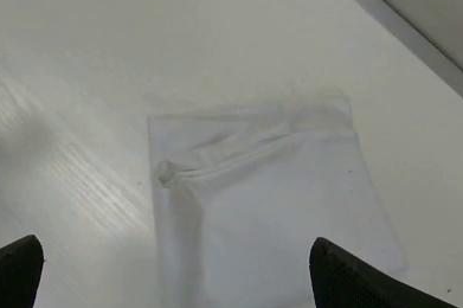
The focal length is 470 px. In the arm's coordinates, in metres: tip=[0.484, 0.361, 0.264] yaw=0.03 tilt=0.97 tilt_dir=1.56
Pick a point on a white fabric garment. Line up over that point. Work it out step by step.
White fabric garment: pixel (251, 183)
Spot straight below the gripper: (171, 236)
Gap right in the picture ≈ 0.068 m
Gap up in the picture ≈ 0.046 m
Picture right, in the arm's axes = (cos(yaw), sin(yaw)) = (cos(0.03), sin(0.03)) = (1.000, 0.030)
Picture up, in the arm's axes = (-sin(yaw), cos(yaw)) = (-0.030, 1.000)
Move = gap right * picture right + gap up * picture up = 0.068 * (1.000, 0.030) + 0.046 * (-0.030, 1.000) = (0.067, 0.048) m
Target = tip + move = (0.484, 0.361) + (0.067, 0.048) = (0.551, 0.409) m
Length of the move = sqrt(0.067^2 + 0.048^2) = 0.082 m
Already lined up (within 0.02 m)? 0.082 >= 0.02, so no
